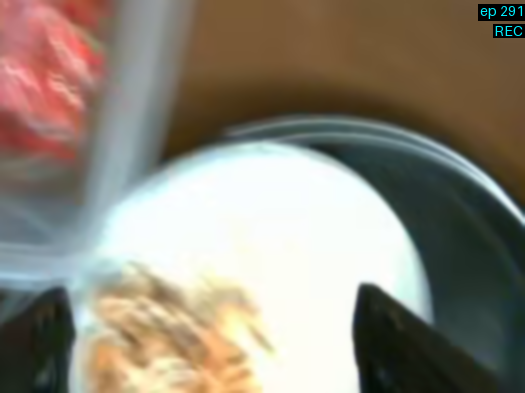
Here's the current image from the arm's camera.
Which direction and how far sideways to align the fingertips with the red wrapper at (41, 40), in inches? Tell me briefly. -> I'd say 3 inches left.
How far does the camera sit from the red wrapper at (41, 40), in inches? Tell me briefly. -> Maybe 9 inches.
